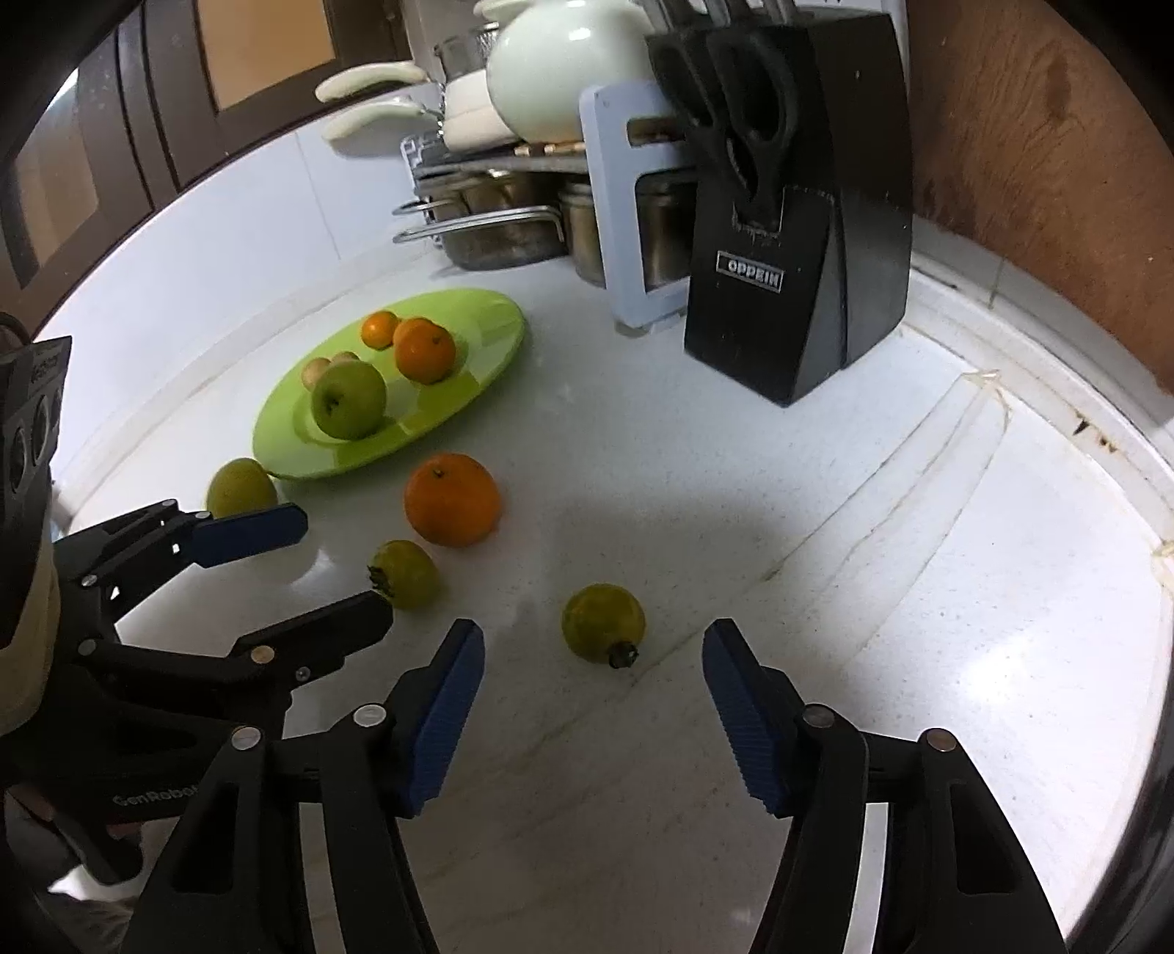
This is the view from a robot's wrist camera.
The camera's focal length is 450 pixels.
Input: Someone named the side of the yellow-green fruit at (601,617) that the similar green fruit at (405,574) is on and got it right. Which side did they name, left or right?
Output: left
Input: Which has less clearance from the photo's bottom edge, the black knife block at (817,273) or the yellow-green fruit at (601,617)?
Output: the yellow-green fruit
Input: To drag a selection box from the center of the yellow-green fruit at (601,617) to the center of the black knife block at (817,273) in top-origin pixel coordinates, would the y displacement be negative or positive?
Output: negative
Input: If a spotlight crossed the photo starting at the left edge, would it light the similar green fruit at (405,574) after or before lighting the centre?
Output: before
Input: If you counted objects on each side of the photo's vertical midline, which side's count, left or right, would leave out the black knife block at (817,273)?
Output: left
Input: Which of the black knife block at (817,273) or the yellow-green fruit at (601,617) would come nearer the other if slid rightward in the camera's view?
Output: the yellow-green fruit
